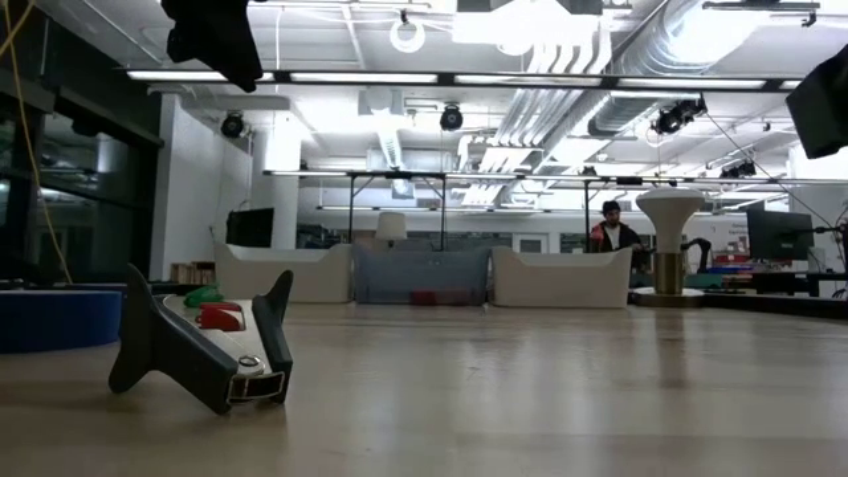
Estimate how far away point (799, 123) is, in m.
0.201
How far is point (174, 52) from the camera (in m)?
0.452
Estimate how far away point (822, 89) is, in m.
0.177
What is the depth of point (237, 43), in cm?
39.5
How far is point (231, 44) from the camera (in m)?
0.392
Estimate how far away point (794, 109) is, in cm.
20.2
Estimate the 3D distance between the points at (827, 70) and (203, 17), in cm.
42.6
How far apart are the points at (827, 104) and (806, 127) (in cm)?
2.3
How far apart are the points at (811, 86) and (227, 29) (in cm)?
41.8
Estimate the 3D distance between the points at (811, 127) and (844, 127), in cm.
2.4
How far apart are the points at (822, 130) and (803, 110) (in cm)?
1.5
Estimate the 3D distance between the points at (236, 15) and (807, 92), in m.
0.422
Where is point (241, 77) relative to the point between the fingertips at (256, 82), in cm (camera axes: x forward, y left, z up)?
0.6, 1.7, 0.7
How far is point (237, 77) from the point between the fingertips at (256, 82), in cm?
2.1
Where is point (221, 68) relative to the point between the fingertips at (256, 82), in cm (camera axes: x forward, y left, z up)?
0.0, 3.4, 1.4
